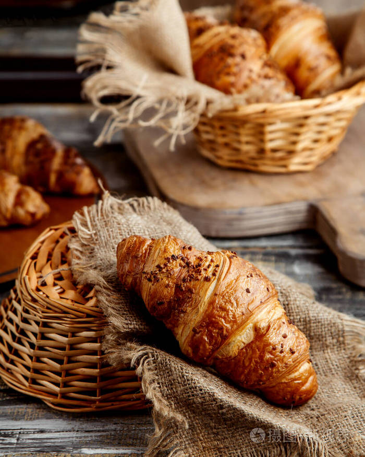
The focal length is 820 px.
Question: Can the hand, opened 80 mm, get around the croissant on wooden board @ (221, 315)? Answer yes or no.
Answer: Yes.

Question: Actual length of the croissant on wooden board @ (221, 315), please.
Answer: About 140 mm.

